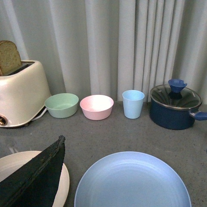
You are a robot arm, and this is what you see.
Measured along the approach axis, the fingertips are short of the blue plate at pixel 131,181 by one hundred seventy-two millimetres.
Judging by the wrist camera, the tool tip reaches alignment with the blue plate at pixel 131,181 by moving down.
